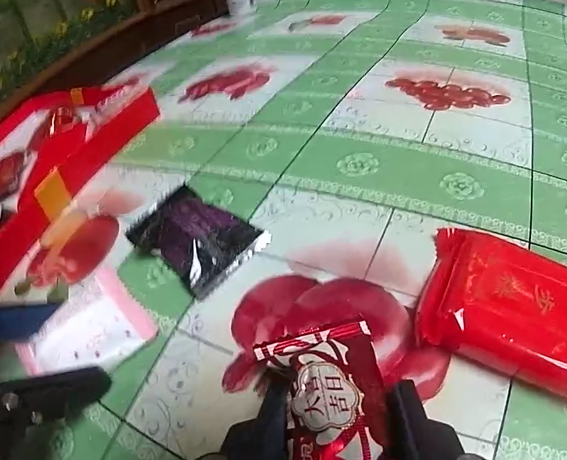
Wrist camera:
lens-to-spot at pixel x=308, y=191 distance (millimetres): 204
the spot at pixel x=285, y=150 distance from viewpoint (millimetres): 238
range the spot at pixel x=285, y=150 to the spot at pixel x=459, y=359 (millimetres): 163
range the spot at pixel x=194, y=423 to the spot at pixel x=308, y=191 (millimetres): 129
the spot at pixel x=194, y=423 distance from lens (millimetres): 128
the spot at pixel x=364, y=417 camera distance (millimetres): 97
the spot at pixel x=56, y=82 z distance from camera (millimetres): 961
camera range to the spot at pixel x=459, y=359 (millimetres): 122
